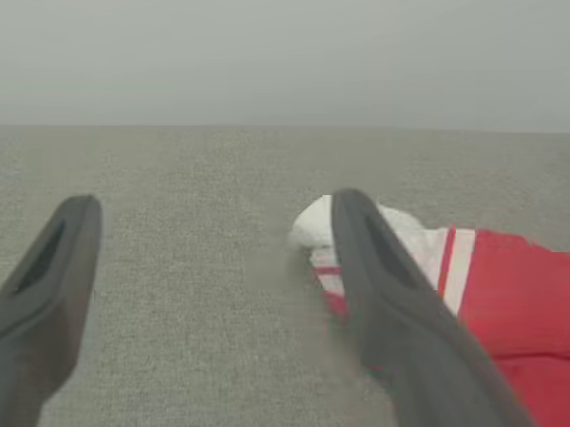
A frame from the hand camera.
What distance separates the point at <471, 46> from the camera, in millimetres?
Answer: 658
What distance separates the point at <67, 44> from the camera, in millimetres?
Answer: 585
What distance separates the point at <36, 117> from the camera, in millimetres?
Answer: 628
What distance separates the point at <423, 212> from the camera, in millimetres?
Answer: 378
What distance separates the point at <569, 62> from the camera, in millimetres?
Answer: 690
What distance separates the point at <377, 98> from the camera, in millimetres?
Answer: 678
